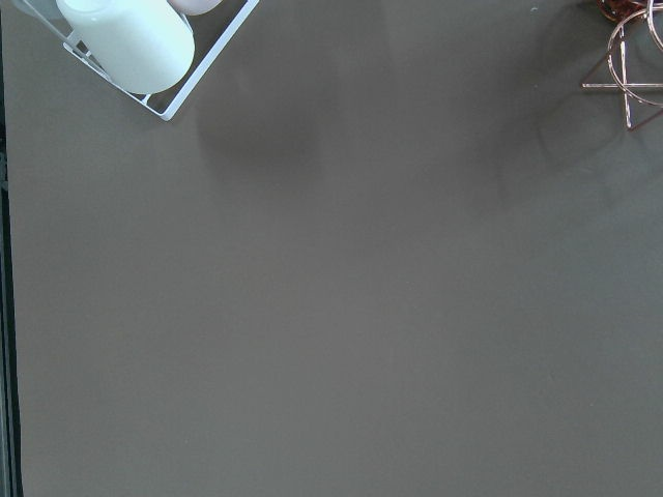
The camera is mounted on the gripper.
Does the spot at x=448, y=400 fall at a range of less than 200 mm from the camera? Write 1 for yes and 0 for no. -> 0
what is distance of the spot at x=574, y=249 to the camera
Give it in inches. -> Roughly 17.1 in from the viewpoint.
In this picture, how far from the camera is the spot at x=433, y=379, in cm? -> Maybe 43.0 cm.
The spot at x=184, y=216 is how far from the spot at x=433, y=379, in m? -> ~0.276 m
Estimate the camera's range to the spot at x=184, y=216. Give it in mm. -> Around 461 mm.
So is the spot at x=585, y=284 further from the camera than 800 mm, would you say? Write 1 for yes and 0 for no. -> 0
